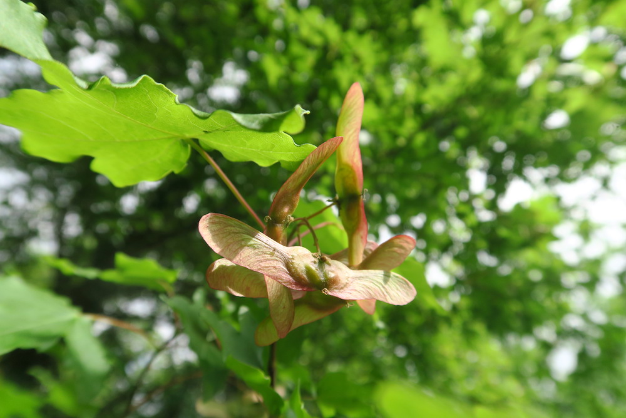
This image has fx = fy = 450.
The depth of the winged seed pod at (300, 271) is 10.6 cm.
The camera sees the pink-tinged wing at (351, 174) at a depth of 12.1 cm.
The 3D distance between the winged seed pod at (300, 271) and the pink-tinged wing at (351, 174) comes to 3.1 cm.
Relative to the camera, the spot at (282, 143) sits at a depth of 11.8 cm.
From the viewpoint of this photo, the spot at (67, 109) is 12.7 cm away.
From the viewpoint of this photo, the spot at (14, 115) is 12.5 cm away.
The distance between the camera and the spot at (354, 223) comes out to 12.1 cm.
